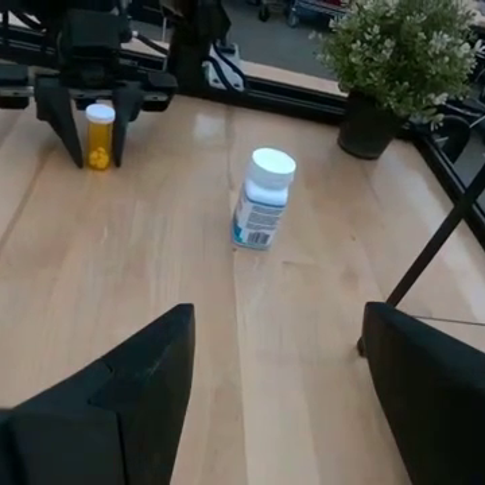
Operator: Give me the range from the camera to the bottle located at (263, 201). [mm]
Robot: Maybe 373mm.
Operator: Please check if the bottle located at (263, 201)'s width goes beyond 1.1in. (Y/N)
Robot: Y
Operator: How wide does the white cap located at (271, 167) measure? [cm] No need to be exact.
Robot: About 3cm.
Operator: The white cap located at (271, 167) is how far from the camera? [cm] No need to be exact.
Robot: I'd say 36cm.
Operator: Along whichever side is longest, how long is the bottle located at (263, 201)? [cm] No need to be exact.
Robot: 9cm end to end.
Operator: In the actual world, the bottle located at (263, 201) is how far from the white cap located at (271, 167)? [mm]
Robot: ~29mm
